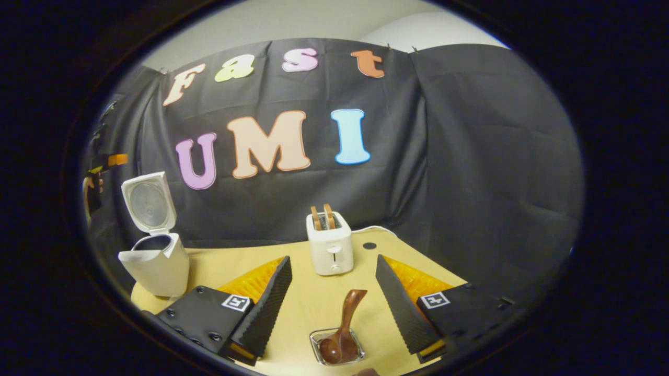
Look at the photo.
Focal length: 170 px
Measured from the camera, the farther of the white toaster seen at x=329, y=248 and the point at x=357, y=231 is the point at x=357, y=231.
The image puts the pale wooden table seen at x=245, y=266 at a depth of 48.2 cm.
The estimated depth of the point at x=416, y=174 from the camera is 80.7 cm.
From the white toaster seen at x=329, y=248 to the pale wooden table seen at x=245, y=266 it is 33.3 cm.
Comparing the point at x=306, y=288 and the point at x=341, y=107, the smaller distance from the camera belongs to the point at x=306, y=288.
